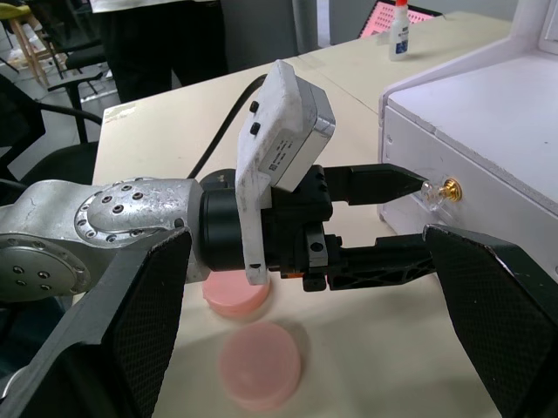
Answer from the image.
Range to the makeup sponges at [253, 357]?
22.5 cm, roughly.

Of the two, the spot at [368, 310] and the spot at [256, 118], which is closest to the camera?
Pretty sure it's the spot at [256, 118].

In terms of distance to the camera, which is greater: the spot at [282, 386] or the spot at [543, 338]?
The spot at [282, 386] is further away.

Is the spot at [202, 200] more in the foreground than the spot at [427, 214]? True or false?
True

